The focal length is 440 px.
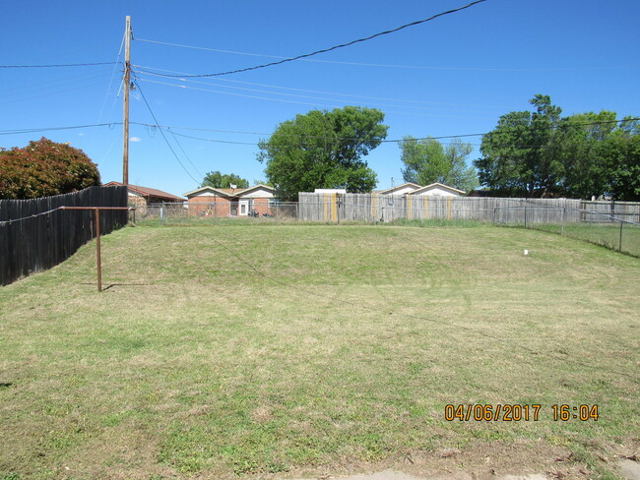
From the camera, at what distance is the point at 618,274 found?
47.9 ft

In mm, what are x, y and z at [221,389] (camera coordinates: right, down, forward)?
(-1034, 1559, 4574)

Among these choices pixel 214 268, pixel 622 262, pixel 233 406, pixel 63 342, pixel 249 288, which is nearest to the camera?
pixel 233 406

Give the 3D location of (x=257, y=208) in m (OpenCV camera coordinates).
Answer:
(-6.66, -3.41, 46.59)

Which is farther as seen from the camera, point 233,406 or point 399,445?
point 233,406

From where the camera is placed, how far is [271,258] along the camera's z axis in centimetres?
1535

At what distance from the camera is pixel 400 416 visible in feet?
12.9

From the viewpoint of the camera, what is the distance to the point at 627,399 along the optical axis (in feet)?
14.2

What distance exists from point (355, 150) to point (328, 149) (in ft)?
14.6

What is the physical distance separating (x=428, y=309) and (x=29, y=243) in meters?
10.4

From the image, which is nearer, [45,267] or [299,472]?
[299,472]

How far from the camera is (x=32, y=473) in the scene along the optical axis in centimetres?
307

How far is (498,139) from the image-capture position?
48969mm

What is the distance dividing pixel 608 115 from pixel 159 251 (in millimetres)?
60978

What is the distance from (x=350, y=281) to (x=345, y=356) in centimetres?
733

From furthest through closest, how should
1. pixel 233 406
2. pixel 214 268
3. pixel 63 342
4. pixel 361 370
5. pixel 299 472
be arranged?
pixel 214 268 → pixel 63 342 → pixel 361 370 → pixel 233 406 → pixel 299 472

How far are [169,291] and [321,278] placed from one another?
174 inches

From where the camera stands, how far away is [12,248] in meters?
10.9

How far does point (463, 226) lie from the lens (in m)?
26.5

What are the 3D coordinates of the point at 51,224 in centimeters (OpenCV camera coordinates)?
(-792, -45, 1291)

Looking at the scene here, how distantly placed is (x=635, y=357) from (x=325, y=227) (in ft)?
57.3

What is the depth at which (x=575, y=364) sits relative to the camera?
5375 millimetres
